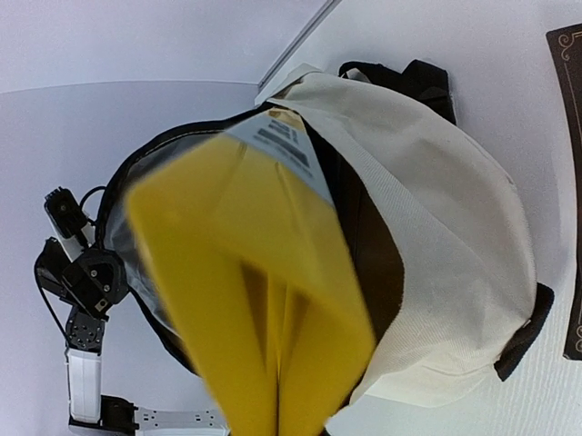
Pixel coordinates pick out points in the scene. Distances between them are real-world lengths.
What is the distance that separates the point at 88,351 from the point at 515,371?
50.9 cm

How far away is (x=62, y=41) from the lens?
42.5cm

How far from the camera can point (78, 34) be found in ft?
1.38

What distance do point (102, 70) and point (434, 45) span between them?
26.85 inches

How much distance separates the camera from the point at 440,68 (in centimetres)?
23.3

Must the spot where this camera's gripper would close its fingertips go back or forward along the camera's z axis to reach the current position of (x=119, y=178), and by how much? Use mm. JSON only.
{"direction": "forward", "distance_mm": 175}

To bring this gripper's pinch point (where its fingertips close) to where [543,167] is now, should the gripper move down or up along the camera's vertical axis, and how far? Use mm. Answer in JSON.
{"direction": "up", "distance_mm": 86}

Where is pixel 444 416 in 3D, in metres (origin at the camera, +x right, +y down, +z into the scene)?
(0.161, 0.200, 0.244)

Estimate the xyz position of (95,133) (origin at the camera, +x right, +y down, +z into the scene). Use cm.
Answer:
(-46.1, -20.8, 64.9)

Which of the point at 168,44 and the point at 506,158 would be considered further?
the point at 168,44

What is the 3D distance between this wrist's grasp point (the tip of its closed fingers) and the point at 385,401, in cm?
32.8

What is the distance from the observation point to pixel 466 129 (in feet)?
0.73

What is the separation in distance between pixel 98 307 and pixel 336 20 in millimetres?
488

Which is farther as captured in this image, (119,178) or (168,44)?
(168,44)

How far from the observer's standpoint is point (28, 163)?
0.58 meters

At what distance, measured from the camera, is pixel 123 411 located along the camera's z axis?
0.46 metres

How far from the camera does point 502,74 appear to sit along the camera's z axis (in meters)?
0.18

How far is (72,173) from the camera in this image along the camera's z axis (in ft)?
2.06

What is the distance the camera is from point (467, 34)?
20.2 centimetres

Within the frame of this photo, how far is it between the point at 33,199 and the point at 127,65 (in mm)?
391

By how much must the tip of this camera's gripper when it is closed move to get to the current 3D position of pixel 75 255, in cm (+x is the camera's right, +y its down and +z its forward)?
(-24.0, -0.9, 20.6)

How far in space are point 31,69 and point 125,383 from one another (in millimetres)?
782

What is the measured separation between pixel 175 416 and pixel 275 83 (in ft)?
2.38

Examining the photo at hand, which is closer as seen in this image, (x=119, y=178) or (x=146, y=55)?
(x=119, y=178)

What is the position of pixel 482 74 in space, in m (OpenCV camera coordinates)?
(0.159, -0.116, 0.199)

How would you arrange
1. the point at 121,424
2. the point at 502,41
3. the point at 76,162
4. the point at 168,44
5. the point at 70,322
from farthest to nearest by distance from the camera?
the point at 76,162
the point at 168,44
the point at 121,424
the point at 70,322
the point at 502,41

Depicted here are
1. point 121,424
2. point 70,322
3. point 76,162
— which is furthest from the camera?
point 76,162
